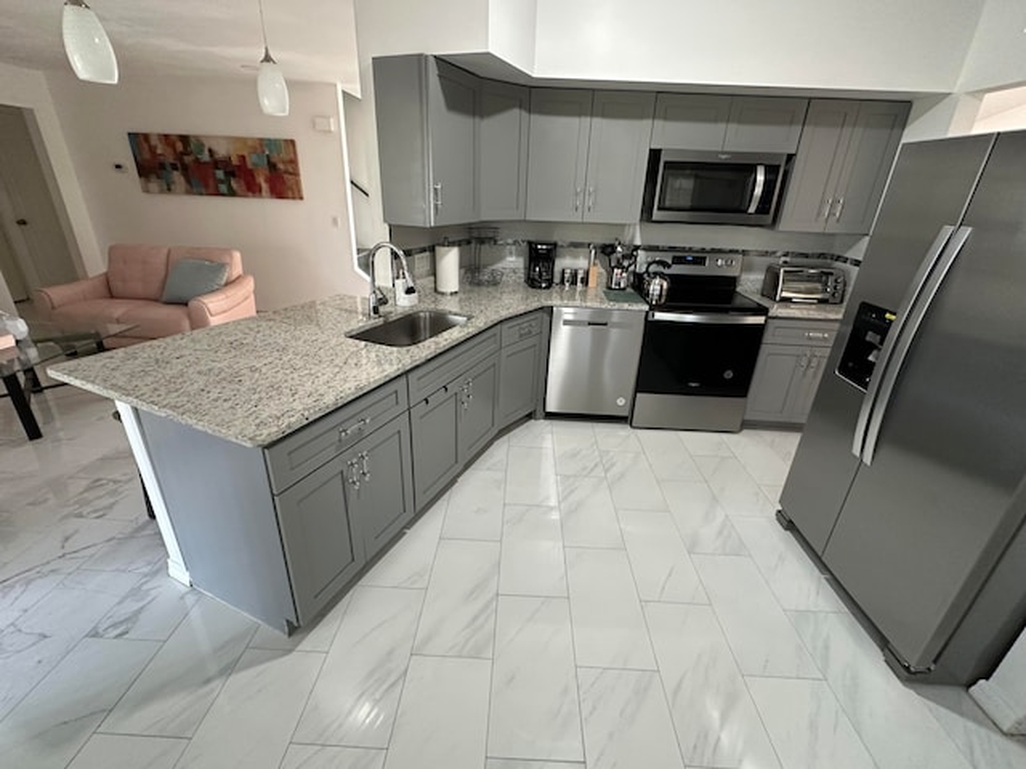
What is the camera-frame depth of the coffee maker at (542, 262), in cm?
320.1
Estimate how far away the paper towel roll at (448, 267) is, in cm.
285.9
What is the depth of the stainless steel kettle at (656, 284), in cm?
295.1
